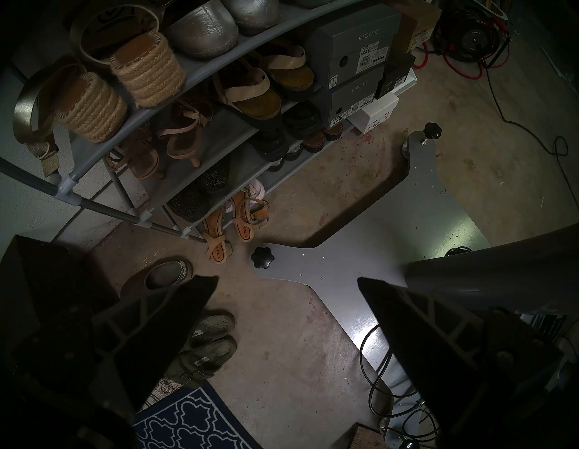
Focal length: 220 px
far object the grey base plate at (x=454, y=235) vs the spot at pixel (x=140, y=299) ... the grey base plate at (x=454, y=235)
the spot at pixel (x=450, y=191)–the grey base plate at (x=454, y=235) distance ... 8 in
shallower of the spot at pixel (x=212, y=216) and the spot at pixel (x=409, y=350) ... the spot at pixel (x=409, y=350)
